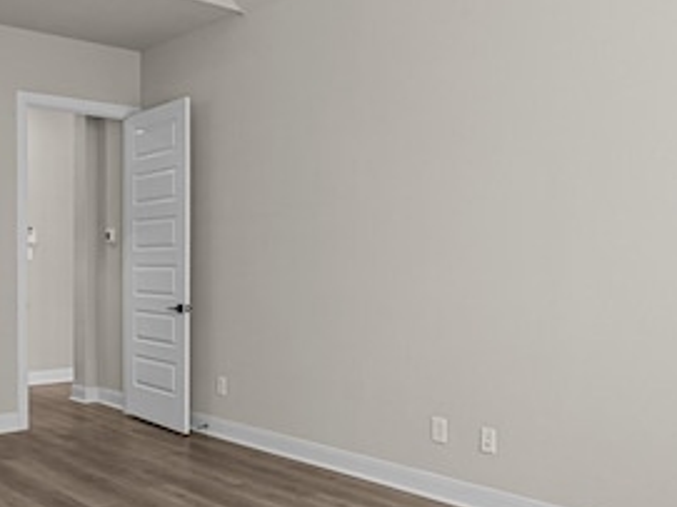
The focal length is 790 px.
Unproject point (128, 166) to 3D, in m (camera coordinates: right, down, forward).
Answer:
(-1.59, -0.66, 5.79)

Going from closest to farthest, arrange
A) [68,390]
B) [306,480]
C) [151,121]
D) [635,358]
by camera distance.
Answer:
1. [635,358]
2. [306,480]
3. [151,121]
4. [68,390]

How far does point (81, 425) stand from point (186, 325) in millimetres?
1121

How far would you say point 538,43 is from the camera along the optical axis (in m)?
3.85

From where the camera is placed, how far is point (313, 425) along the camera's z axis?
4.72 metres

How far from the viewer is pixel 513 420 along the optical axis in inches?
152

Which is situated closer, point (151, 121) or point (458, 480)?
point (458, 480)

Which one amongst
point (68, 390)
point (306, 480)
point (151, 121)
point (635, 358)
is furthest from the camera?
point (68, 390)

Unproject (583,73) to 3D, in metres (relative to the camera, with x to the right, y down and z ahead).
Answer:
(1.02, -0.77, 3.71)

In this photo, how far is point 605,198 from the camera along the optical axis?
3625mm

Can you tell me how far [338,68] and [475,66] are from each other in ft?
2.91

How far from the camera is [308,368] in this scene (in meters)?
4.76

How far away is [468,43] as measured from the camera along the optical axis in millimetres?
4081

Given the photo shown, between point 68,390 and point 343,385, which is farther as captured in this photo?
point 68,390

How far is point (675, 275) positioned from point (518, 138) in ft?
3.03

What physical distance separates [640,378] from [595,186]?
0.83 meters

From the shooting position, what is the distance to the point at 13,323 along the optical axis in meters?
5.17

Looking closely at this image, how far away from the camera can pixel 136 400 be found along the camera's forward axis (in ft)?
18.7

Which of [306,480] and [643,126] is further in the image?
[306,480]

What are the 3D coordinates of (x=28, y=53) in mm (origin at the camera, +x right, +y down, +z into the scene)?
(-2179, -1407, 5316)

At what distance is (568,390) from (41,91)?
12.9 ft

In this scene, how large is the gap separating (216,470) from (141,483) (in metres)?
0.49

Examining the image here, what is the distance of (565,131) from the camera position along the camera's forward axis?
3.75 meters
